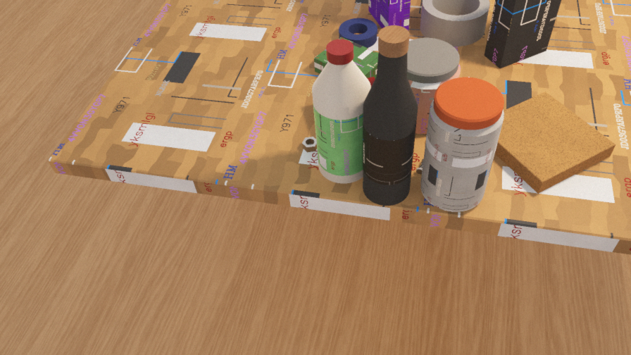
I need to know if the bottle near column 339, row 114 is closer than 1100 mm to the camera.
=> yep
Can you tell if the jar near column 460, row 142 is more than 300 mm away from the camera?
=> yep
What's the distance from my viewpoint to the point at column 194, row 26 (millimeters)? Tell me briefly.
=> Close to 985 mm.
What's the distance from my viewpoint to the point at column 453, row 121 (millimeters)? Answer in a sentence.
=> It's 571 mm away.
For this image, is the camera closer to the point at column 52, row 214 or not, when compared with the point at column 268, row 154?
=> nope
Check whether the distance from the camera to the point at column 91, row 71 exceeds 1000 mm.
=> yep
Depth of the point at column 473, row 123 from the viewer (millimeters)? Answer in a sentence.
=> Its depth is about 564 mm.
